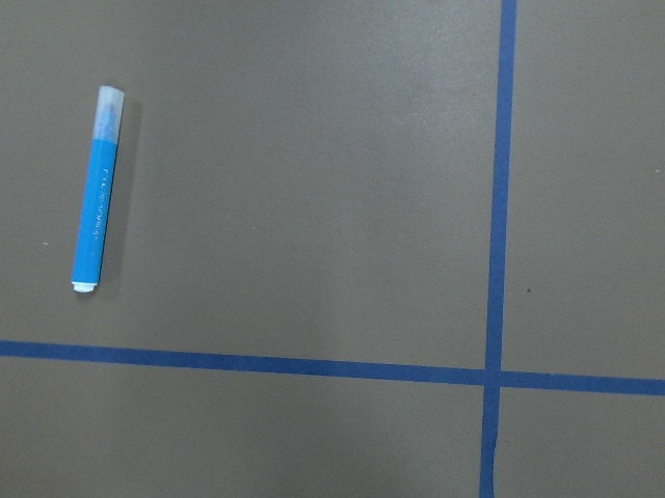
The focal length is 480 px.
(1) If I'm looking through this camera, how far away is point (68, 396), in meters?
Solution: I'd say 0.310 m.
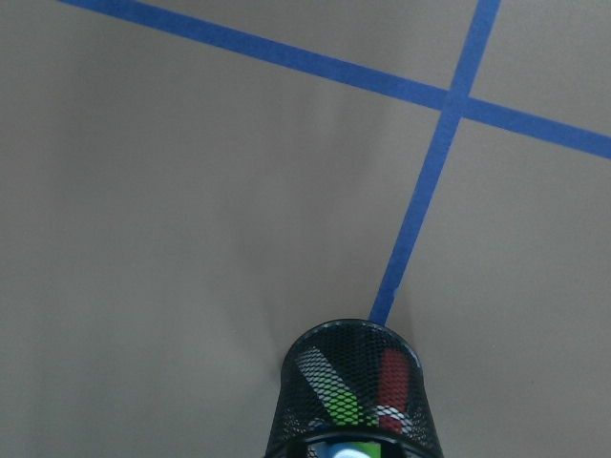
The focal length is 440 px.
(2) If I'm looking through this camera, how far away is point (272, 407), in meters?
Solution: I'd say 0.269 m.
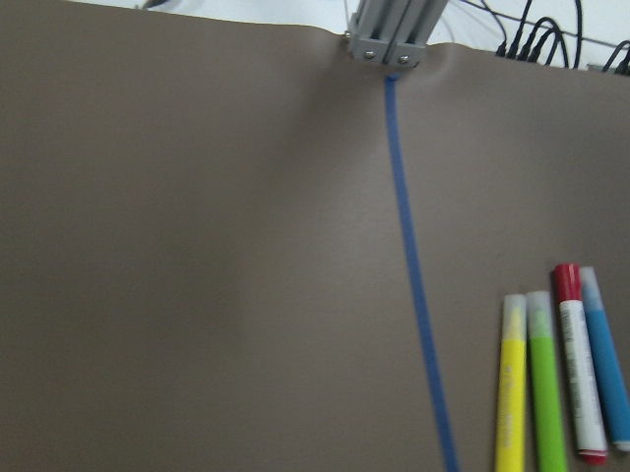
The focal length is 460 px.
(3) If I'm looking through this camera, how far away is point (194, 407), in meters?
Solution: I'd say 0.333 m.
